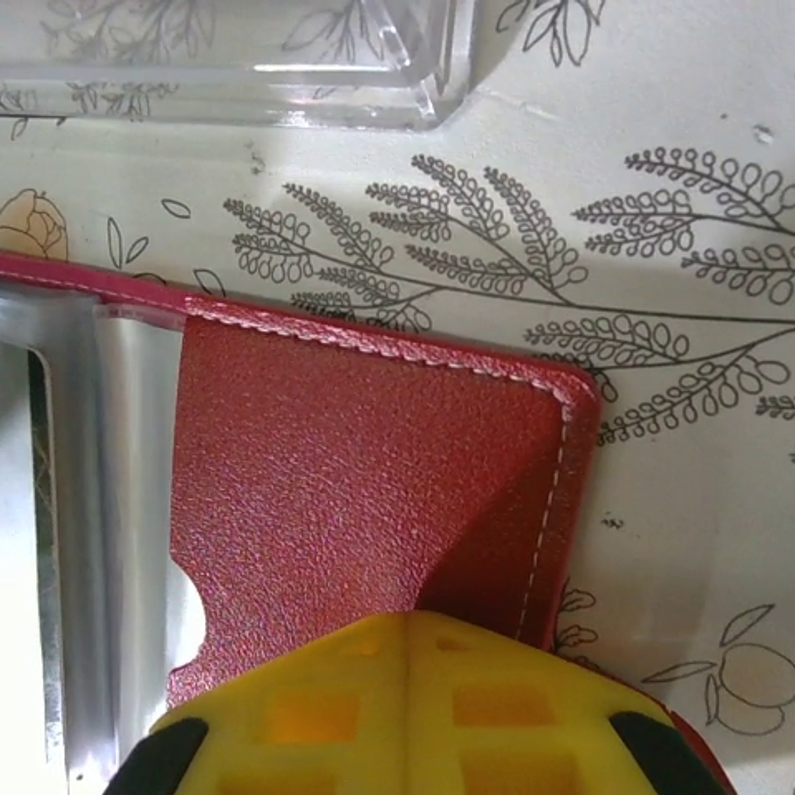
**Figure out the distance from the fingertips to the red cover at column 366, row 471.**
1.0 inches in a straight line.

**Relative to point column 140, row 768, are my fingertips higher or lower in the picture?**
The fingertips are higher in the picture.

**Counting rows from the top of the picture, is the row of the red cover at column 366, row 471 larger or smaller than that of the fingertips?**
The row number is smaller for the red cover at column 366, row 471.

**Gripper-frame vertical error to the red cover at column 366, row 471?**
Shift 1.0 inches up.

